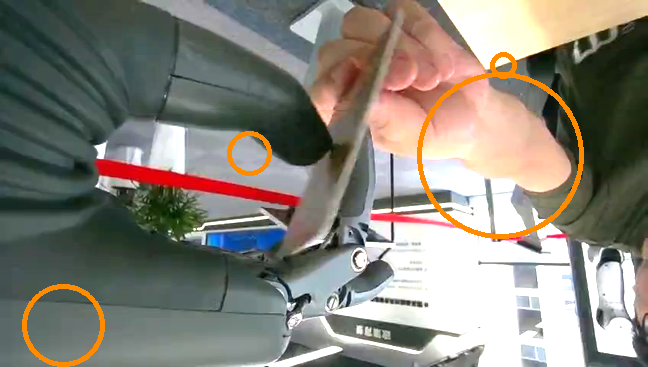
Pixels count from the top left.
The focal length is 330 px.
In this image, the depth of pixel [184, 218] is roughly 8.6 ft.
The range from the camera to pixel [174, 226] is 8.5 ft.
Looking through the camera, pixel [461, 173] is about 13.8 ft away.
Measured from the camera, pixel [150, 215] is 8.5 ft away.
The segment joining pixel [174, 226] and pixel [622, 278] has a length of 8.9 ft.
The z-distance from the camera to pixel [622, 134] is 2.0 ft.
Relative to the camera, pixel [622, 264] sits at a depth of 4.5 ft.
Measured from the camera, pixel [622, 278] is 4.4 ft away.
